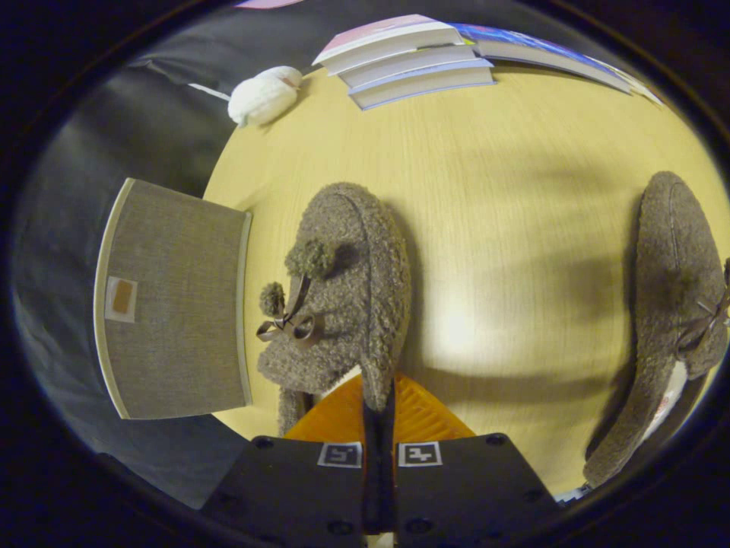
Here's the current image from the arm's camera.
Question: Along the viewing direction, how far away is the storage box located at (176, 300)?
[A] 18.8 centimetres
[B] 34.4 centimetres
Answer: A

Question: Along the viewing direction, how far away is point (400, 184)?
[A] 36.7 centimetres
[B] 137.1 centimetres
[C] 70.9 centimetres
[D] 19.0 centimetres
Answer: D

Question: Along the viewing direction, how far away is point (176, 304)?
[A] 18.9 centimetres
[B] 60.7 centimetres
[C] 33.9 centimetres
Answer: A

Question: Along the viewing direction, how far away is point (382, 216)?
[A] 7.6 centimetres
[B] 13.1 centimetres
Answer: B

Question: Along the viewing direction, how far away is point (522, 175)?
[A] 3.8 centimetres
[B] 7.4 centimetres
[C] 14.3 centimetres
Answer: C

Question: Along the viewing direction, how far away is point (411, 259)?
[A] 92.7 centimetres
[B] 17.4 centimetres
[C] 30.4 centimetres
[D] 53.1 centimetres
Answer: B

